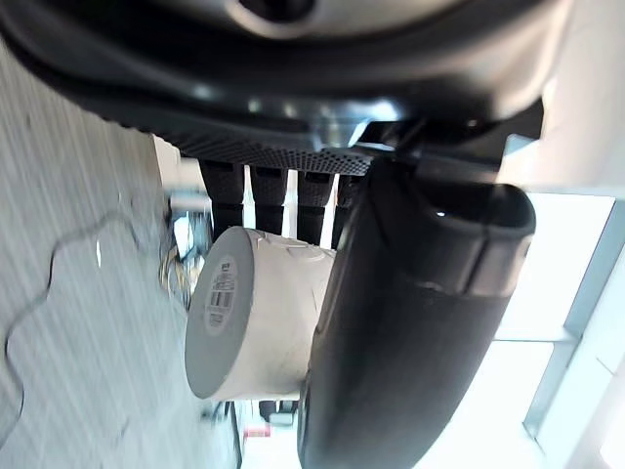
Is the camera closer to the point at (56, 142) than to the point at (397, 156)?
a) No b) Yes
a

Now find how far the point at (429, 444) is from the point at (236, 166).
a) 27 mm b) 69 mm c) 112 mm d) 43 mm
c

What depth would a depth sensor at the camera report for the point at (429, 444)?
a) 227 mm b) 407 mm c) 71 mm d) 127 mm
c

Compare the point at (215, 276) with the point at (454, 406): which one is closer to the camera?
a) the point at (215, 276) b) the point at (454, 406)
b

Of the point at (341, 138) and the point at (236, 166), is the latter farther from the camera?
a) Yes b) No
a

